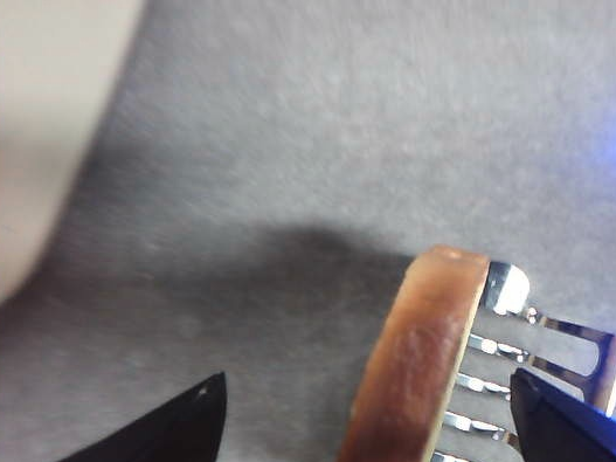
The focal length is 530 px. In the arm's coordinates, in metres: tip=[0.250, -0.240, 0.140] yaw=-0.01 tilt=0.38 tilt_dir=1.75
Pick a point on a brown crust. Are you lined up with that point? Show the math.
Brown crust: at (395, 409)
Spot straight below the gripper: (377, 394)
Offset right in the image ≈ 0.005 m
Offset up in the image ≈ -0.004 m
Image right, in the arm's axes = (cos(yaw), sin(yaw)) = (cos(-0.01), sin(-0.01)) = (1.000, -0.010)
Image up, in the arm's axes = (-sin(yaw), cos(yaw)) = (0.010, 1.000)
Move = offset right × image right + offset up × image up = 0.005 × (1.000, -0.010) + (-0.004) × (0.010, 1.000) = (0.005, -0.004) m
Goal = tip + move = (0.250, -0.240) + (0.005, -0.004) = (0.255, -0.244) m
Distance to move = √(0.005² + (-0.004)²) = 0.006 m
Lined up (within 0.02 m)? 0.006 < 0.02, so yes
